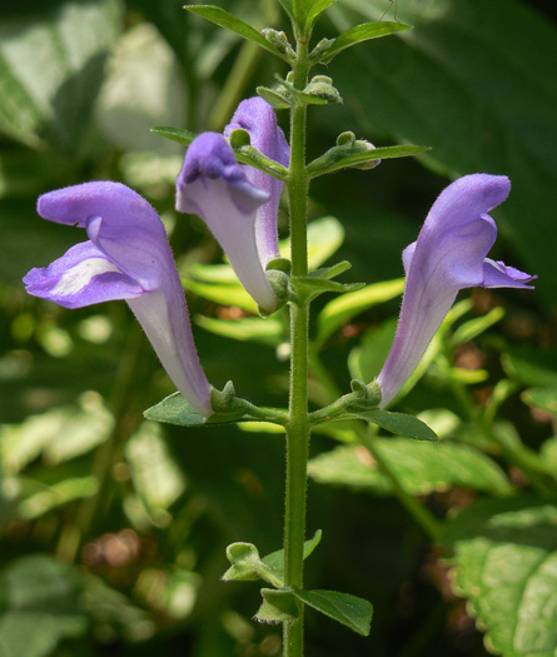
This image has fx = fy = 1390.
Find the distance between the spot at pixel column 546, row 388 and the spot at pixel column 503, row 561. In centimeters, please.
2.2 centimeters
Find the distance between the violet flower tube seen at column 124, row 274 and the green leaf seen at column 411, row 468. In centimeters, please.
6.7 centimeters
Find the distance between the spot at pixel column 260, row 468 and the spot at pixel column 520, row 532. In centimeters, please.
6.0 centimeters
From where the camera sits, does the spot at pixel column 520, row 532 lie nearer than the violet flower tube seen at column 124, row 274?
No
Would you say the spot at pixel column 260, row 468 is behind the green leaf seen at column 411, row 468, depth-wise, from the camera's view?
Yes
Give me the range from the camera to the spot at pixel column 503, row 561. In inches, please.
6.0 inches
